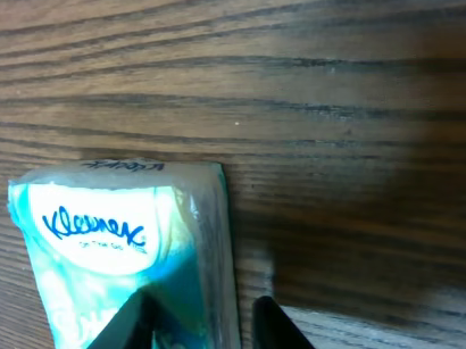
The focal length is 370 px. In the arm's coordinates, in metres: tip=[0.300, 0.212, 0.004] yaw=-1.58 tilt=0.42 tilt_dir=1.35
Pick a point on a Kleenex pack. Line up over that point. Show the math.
Kleenex pack: pixel (121, 262)
Where the gripper would land: (213, 314)
Error right in the picture ≈ -0.020 m
Error up in the picture ≈ 0.015 m
Picture right, in the arm's axes = (cos(yaw), sin(yaw)) = (cos(-1.58), sin(-1.58)) = (-0.009, -1.000)
Picture up, in the arm's axes = (-sin(yaw), cos(yaw)) = (1.000, -0.009)
Move = error right × picture right + error up × picture up = -0.020 × (-0.009, -1.000) + 0.015 × (1.000, -0.009) = (0.015, 0.020) m
New position = tip + move = (0.300, 0.212) + (0.015, 0.020) = (0.315, 0.232) m
Length of the move = √(0.015² + 0.020²) = 0.025 m
Already lined up (within 0.02 m)? 0.025 ≥ 0.02, so no
